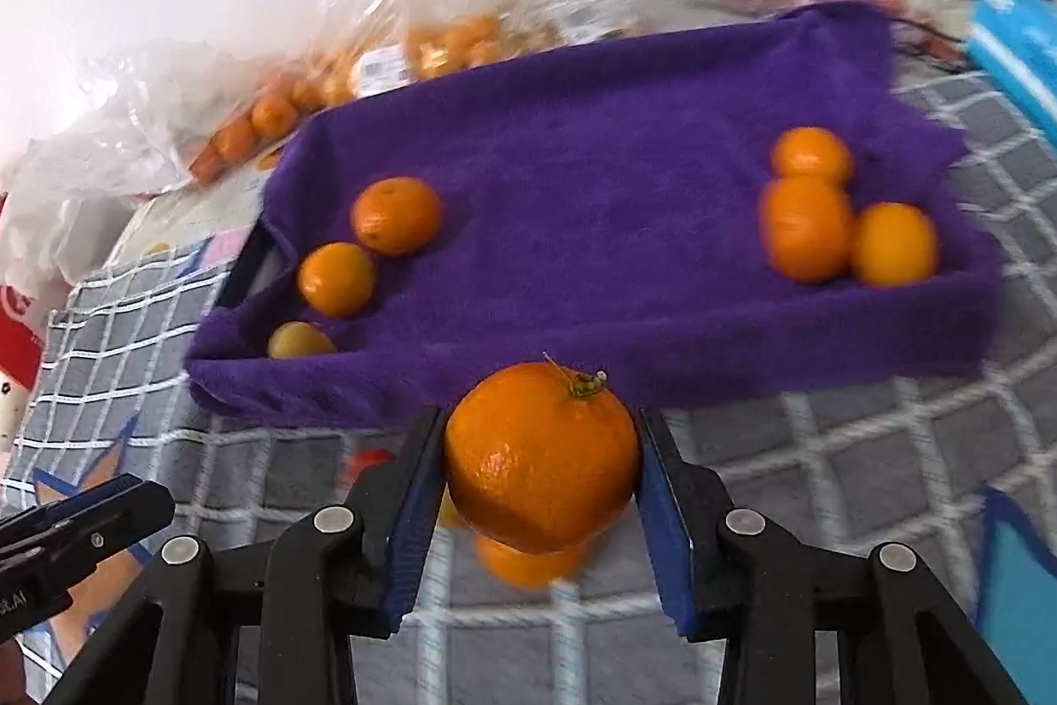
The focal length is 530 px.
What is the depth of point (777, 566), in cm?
6.4
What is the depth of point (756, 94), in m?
0.260
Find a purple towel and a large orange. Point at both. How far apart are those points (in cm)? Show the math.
Purple towel: at (598, 177), depth ≈ 25.3 cm
Large orange: at (541, 447), depth ≈ 9.1 cm
Gap across the image ≈ 8.7 cm
Depth gap = 25.3 - 9.1 = 16.2 cm
Total distance = √(gap across the image² + depth gap²) = √(8.7² + 16.2²) = 18.4 cm
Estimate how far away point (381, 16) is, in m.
0.354
